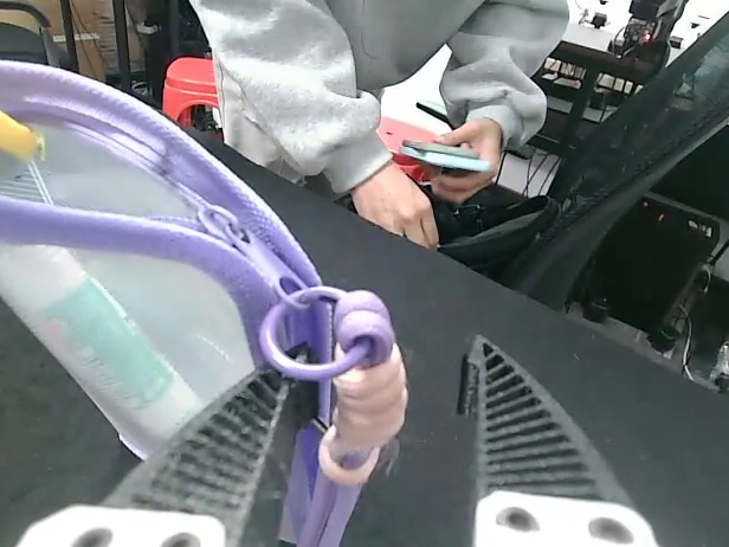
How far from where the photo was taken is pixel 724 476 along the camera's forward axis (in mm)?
335

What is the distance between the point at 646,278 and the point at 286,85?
1370 millimetres

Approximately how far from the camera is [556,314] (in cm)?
43.5

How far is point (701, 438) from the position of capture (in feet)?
1.170

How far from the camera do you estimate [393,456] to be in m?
0.313

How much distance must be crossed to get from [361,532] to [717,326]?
177.0 centimetres

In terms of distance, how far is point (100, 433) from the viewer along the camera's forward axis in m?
0.288

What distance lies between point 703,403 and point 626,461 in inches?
3.73

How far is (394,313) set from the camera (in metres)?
0.406

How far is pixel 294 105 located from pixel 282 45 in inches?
2.45

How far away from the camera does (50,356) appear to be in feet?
1.052

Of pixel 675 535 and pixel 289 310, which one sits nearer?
pixel 289 310

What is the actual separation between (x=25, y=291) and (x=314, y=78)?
427 mm

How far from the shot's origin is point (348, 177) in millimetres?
584

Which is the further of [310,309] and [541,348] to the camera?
[541,348]

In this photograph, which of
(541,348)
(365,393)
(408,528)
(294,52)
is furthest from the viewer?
(294,52)

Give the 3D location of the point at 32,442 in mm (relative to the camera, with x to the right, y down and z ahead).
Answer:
(-171, 87, 278)

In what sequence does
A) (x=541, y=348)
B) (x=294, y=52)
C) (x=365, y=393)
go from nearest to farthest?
(x=365, y=393), (x=541, y=348), (x=294, y=52)

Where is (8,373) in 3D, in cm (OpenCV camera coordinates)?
(-20.2, 5.7, 30.6)

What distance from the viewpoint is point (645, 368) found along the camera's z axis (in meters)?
0.401

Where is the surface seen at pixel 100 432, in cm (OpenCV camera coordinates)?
(-14.1, 8.5, 28.8)

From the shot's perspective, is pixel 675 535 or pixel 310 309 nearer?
pixel 310 309
